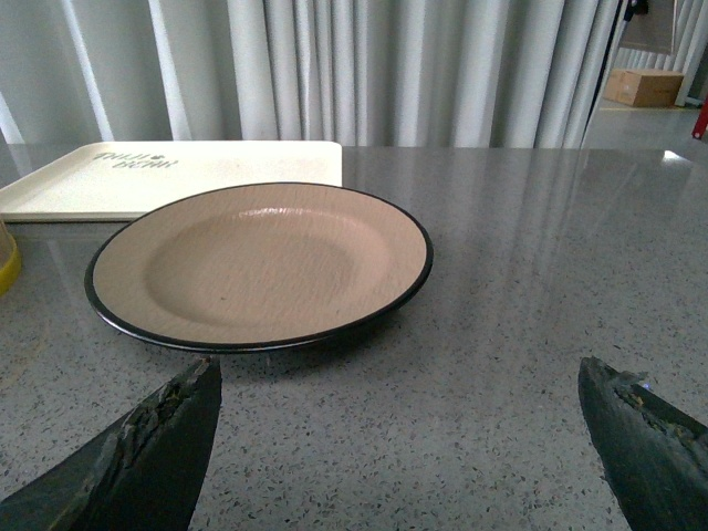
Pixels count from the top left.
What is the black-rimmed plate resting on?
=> The plate is on the speckled grey surface.
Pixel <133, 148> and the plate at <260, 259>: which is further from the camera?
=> Pixel <133, 148>
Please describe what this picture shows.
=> A beige oval plate with a black rim and a cream rectangular tray are on a speckled grey surface in front of a pale curtain, with two dark gripper fingers visible in the foreground.
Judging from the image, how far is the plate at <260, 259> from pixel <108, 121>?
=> 52 cm
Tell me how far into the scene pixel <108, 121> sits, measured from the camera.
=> 68 cm
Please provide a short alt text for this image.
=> Plate and tray before a robot gripper
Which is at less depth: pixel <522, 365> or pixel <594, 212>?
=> Pixel <522, 365>
